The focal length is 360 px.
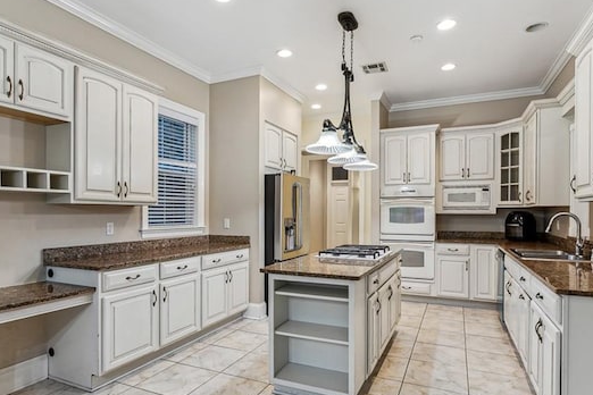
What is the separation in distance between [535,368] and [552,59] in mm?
3402

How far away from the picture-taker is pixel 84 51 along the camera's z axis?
10.2 feet

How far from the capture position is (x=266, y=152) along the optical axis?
445cm

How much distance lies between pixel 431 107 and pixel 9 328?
220 inches

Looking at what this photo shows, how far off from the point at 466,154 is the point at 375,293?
3.19m

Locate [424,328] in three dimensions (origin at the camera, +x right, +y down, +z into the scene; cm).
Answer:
(142, 146, 389)

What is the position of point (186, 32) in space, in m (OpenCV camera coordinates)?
(-1.06, -1.59, 3.50)

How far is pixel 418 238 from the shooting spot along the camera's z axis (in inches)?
193

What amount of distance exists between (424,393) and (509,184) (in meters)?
3.29

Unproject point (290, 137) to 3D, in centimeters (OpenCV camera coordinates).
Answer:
(-9, -84, 505)

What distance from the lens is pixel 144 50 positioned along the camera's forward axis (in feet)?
12.1

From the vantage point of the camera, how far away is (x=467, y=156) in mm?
4952

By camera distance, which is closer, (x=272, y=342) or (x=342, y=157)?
(x=272, y=342)

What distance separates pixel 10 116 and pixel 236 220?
2390mm

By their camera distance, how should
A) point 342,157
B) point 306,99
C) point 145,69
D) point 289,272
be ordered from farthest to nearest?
point 306,99
point 145,69
point 342,157
point 289,272

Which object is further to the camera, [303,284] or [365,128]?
[365,128]

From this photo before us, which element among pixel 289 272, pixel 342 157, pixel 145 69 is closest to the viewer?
pixel 289 272

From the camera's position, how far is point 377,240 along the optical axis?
5.13 metres

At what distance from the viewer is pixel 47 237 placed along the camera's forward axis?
9.12ft

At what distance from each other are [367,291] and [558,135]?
3214mm

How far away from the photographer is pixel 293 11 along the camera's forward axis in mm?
3137

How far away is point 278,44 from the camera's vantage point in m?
3.76
